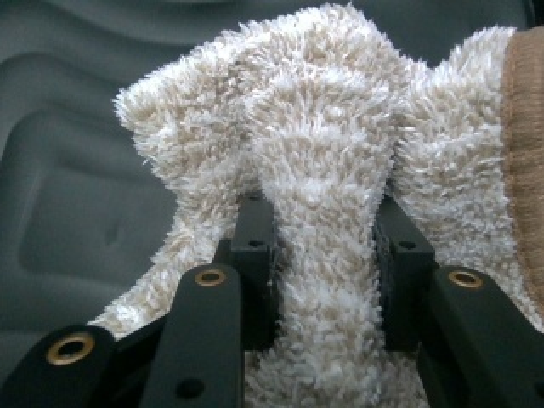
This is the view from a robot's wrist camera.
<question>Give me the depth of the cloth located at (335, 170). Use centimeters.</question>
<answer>Maybe 9.4 cm.</answer>
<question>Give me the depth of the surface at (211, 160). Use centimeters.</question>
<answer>Maybe 11.9 cm.</answer>
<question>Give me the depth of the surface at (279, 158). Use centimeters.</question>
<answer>Maybe 10.0 cm.</answer>
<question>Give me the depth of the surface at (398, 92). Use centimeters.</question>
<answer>Maybe 10.8 cm.</answer>
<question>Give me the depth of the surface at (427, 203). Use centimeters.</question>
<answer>Maybe 10.7 cm.</answer>
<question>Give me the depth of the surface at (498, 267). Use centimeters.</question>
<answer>Maybe 10.4 cm.</answer>
